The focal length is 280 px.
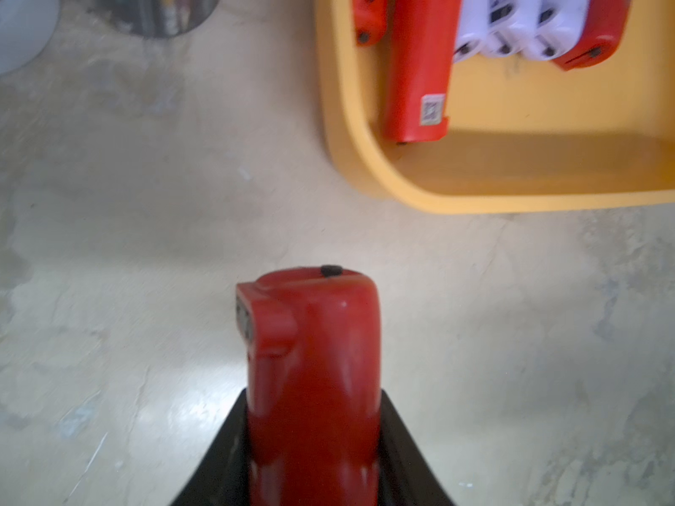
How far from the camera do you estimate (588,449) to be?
0.29 metres

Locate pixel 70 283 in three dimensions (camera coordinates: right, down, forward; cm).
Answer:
(-14.2, 1.5, 14.1)

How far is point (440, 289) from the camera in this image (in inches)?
8.69

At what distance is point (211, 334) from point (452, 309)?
0.17 meters

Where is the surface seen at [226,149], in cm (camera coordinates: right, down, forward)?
(-6.6, -5.8, 16.3)

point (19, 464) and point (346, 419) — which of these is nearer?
point (346, 419)

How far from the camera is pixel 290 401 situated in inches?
2.47

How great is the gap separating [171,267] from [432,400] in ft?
0.68

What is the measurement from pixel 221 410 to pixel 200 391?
0.02m

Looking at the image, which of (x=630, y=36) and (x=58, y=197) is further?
(x=630, y=36)

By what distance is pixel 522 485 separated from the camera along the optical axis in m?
0.26

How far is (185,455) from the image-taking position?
0.17m

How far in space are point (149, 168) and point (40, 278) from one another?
3.00 inches

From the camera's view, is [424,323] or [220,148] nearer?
[220,148]

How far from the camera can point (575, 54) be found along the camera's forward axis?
0.22 meters

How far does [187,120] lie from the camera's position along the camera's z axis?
155 mm

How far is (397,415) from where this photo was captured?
0.273 ft

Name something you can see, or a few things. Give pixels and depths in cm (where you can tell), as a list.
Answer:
- red flashlight [312, 350]: 6.2 cm
- yellow storage box [496, 201]
